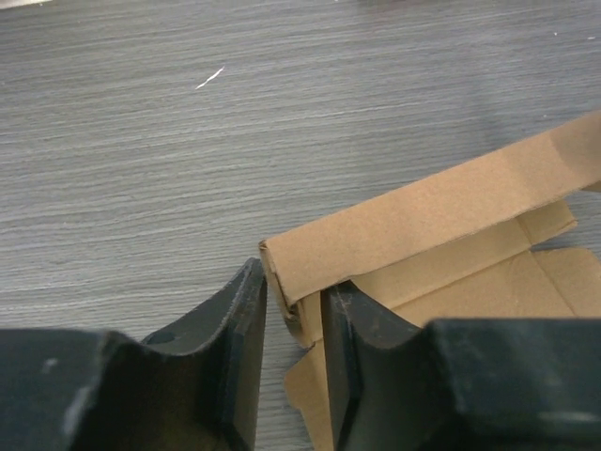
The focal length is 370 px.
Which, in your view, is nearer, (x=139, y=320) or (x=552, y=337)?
(x=552, y=337)

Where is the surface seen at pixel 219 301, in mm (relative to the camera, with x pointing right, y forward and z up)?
(-23, 102, -20)

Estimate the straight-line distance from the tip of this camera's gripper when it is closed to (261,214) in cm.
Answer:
6.9

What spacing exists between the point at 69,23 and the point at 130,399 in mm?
348

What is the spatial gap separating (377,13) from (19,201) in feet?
0.891

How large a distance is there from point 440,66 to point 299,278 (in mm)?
201

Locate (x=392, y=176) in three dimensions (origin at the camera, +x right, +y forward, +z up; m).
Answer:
(0.053, 0.214, 0.030)

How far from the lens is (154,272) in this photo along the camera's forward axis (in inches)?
7.97

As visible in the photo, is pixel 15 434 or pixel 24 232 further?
pixel 24 232

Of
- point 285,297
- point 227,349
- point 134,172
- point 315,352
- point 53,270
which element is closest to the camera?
point 227,349

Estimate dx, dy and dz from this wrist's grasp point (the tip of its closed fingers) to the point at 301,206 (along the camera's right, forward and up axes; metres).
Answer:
(0.004, 0.062, 0.030)

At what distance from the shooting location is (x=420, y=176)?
213mm

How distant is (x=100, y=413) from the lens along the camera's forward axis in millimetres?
31

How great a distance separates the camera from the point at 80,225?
0.712 feet

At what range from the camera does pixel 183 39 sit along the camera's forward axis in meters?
0.269

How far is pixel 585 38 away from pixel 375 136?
0.526ft

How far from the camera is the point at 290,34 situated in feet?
0.863

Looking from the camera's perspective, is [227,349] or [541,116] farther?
[541,116]

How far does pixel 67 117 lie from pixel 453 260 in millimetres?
262

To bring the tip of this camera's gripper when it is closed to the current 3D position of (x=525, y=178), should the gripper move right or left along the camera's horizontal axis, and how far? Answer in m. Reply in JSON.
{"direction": "right", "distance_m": 0.076}

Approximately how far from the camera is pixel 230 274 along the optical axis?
199 millimetres

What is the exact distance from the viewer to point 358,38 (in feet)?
0.842

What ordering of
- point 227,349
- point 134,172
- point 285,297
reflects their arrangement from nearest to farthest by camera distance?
point 227,349
point 285,297
point 134,172

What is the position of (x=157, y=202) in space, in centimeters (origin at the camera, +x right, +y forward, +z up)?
(-8.6, 21.9, 1.5)

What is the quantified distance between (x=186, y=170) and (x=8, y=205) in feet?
0.371

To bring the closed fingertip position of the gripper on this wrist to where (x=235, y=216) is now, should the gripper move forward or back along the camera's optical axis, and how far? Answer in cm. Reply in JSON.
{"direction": "forward", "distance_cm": 6.2}

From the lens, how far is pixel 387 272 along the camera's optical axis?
190 mm
